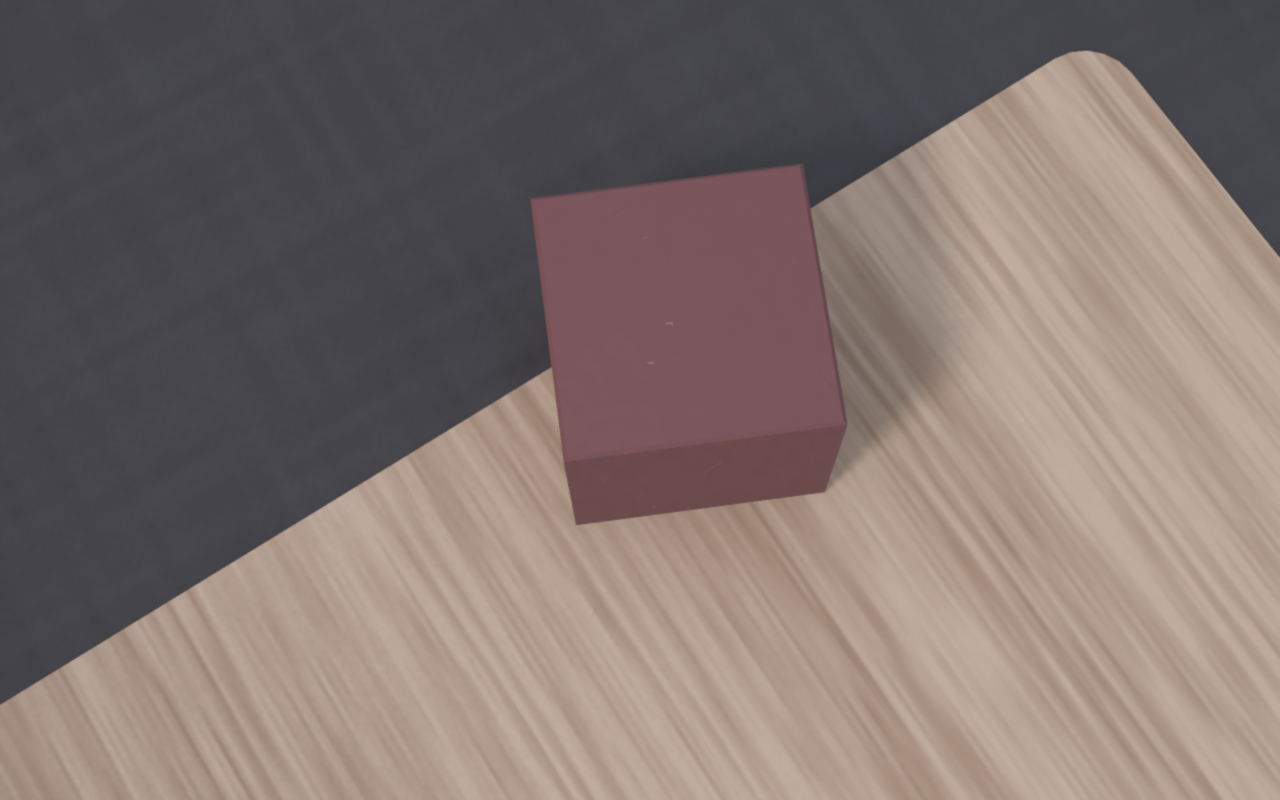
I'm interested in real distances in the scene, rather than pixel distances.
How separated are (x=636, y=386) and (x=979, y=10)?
0.110 meters

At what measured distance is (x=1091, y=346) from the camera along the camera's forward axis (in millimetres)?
313

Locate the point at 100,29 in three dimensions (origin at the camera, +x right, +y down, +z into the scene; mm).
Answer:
(-96, -66, 333)

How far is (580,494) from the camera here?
0.937 ft

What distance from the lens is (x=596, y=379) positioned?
0.884ft

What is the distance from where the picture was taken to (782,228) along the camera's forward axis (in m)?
0.276

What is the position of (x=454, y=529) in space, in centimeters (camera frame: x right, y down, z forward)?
(-3.0, 2.1, 30.5)

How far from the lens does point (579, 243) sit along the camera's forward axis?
0.904 ft

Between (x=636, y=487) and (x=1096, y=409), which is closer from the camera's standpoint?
(x=636, y=487)

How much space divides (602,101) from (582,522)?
7.6 centimetres

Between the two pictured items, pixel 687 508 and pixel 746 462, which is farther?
pixel 687 508

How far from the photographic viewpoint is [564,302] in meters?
0.273

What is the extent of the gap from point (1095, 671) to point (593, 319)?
99mm

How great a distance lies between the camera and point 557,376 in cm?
27.0

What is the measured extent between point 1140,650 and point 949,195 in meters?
0.083

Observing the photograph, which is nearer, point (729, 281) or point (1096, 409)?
point (729, 281)

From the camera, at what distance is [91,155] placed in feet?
1.069
